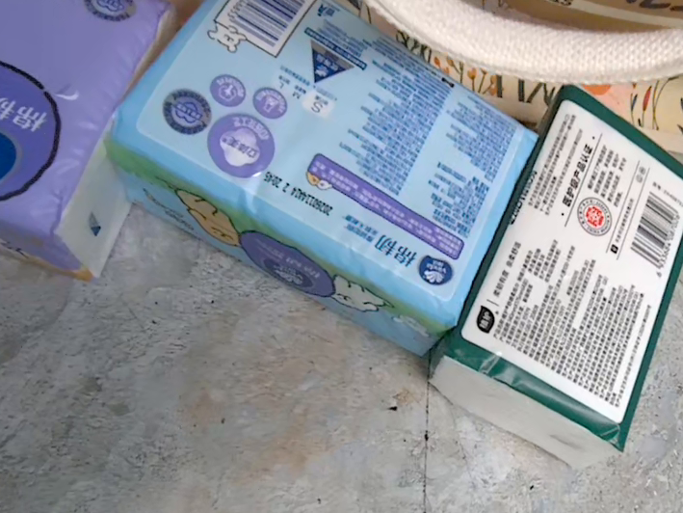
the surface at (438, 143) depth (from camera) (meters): 0.279
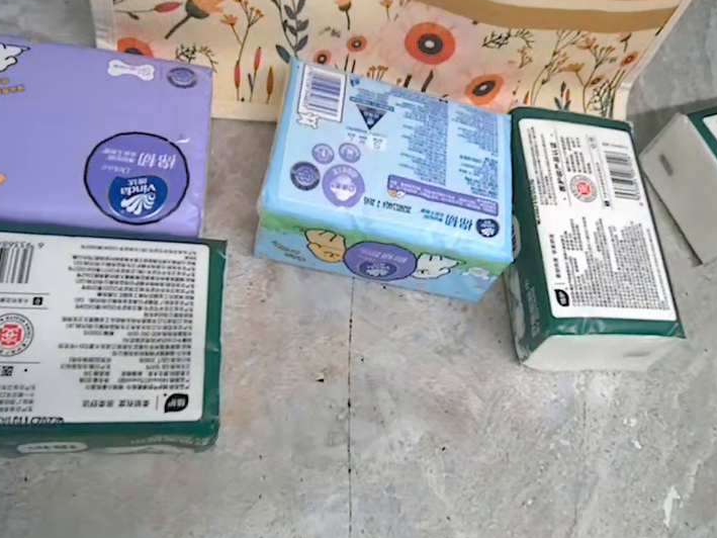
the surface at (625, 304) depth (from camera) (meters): 0.361
